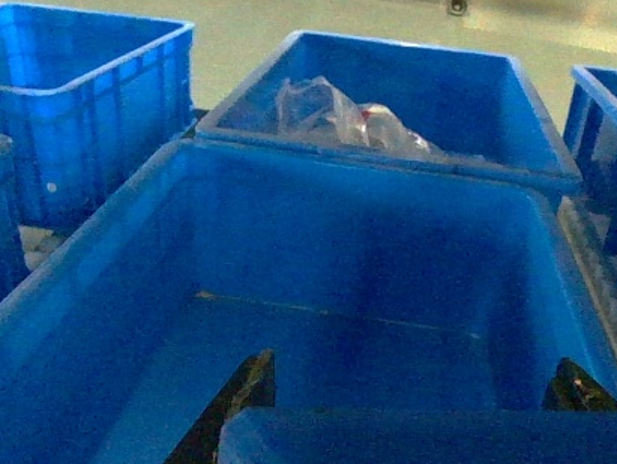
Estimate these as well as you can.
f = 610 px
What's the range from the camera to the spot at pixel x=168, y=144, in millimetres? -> 525 millimetres
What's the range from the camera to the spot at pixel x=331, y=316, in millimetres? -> 583 millimetres
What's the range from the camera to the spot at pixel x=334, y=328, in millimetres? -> 568 millimetres
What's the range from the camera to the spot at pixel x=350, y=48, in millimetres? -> 946 millimetres
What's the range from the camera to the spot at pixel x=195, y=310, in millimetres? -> 583 millimetres
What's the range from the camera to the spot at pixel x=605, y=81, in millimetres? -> 894 millimetres
